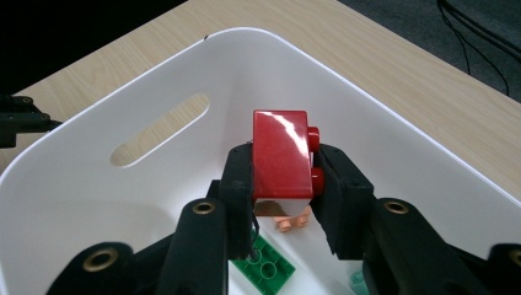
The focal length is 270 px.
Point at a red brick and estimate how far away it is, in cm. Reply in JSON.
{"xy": [280, 153], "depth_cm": 9.4}
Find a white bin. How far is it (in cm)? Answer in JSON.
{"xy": [369, 129], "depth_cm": 15.6}
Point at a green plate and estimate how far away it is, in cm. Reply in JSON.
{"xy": [264, 268], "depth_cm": 21.6}
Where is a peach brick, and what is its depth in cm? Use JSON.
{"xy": [289, 223], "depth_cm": 24.2}
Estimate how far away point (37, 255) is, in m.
0.132
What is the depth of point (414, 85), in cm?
32.9
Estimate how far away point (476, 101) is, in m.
0.313
